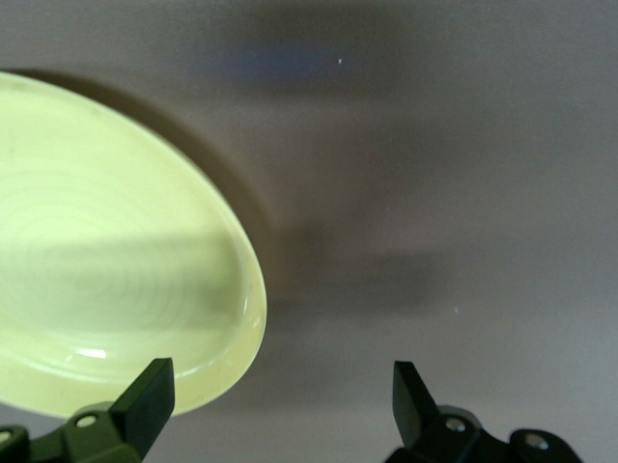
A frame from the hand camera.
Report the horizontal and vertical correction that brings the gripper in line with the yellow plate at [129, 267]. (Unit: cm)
left: 7.7, up: 4.1
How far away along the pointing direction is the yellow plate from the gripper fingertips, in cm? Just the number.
2.2
